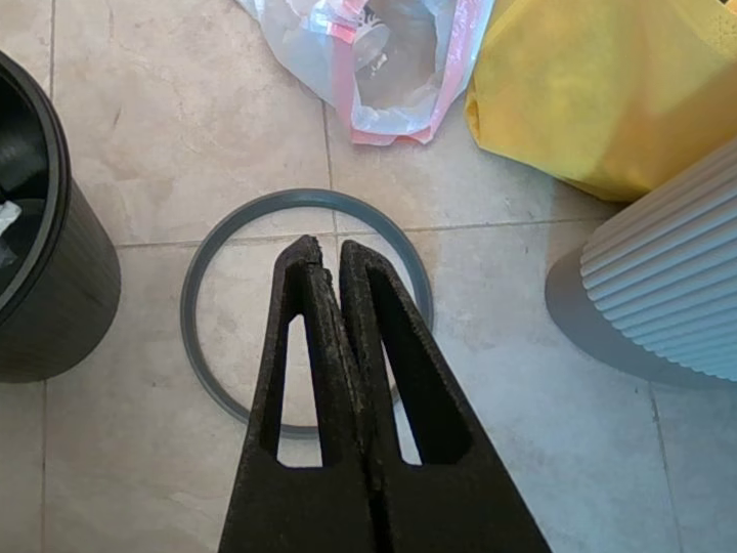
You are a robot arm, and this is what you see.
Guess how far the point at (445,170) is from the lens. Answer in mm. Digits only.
728
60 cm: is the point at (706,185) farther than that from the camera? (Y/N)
N
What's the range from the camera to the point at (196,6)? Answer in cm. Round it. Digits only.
74
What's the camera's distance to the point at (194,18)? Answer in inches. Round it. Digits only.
29
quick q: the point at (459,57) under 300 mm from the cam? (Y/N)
N
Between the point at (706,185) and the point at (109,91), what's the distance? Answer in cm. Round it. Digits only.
58
